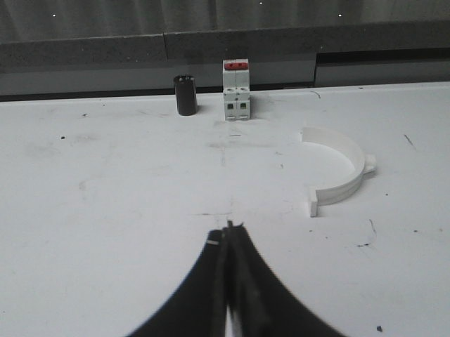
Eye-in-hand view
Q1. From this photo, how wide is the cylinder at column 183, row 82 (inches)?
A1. From the image, the width of the cylinder at column 183, row 82 is estimated at 1.1 in.

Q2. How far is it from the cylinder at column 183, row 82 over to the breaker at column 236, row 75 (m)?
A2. The estimated distance from the breaker at column 236, row 75 to the cylinder at column 183, row 82 is 0.074 m.

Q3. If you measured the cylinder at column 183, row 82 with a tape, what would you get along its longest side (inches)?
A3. Taking its longest dimension, the cylinder at column 183, row 82 measures about 2.2 in.

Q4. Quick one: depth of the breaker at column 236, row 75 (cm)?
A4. The depth of the breaker at column 236, row 75 is 45.9 cm.

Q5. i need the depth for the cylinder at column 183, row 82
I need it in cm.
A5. Looking through the camera, the cylinder at column 183, row 82 is about 47.7 cm away.

